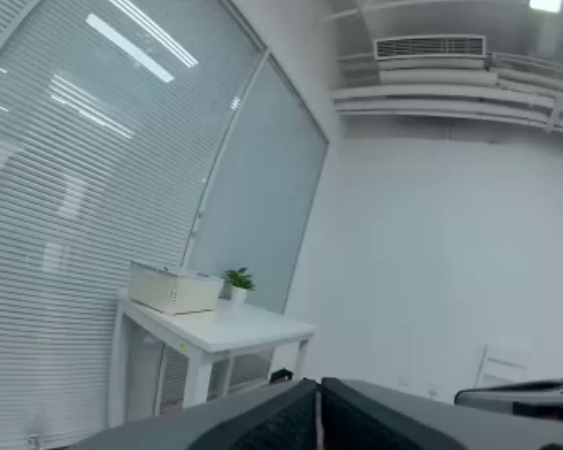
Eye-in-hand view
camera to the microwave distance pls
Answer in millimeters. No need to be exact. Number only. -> Can't see any microwave
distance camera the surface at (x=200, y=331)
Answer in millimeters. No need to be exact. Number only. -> 667
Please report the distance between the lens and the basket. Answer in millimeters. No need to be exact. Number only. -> 772
